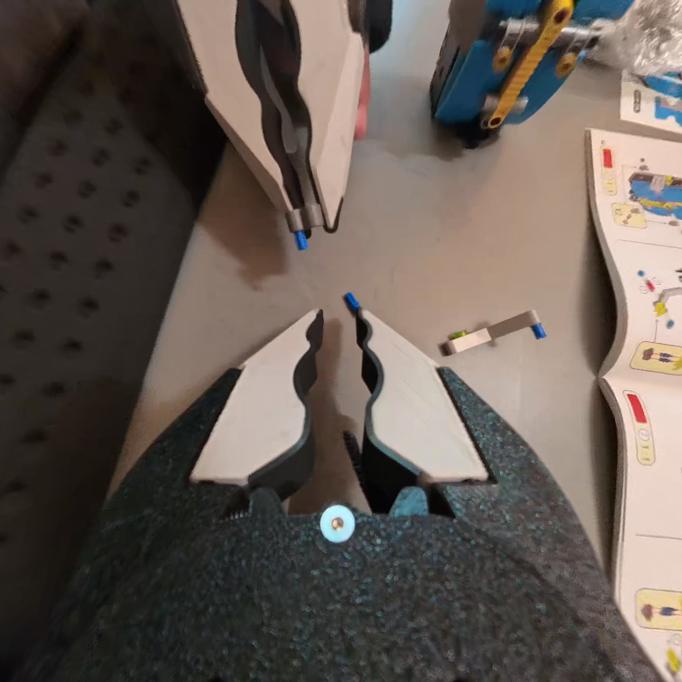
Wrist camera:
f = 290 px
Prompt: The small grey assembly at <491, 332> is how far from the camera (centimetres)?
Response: 16.7 cm

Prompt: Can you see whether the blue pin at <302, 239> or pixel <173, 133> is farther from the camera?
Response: pixel <173, 133>

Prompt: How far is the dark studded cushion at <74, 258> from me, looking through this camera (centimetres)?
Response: 14.8 cm

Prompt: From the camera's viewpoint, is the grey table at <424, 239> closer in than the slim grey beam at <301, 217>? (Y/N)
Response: N

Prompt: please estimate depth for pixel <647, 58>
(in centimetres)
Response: 19.6 cm

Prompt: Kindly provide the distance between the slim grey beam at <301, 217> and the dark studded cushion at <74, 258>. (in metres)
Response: 0.126 m

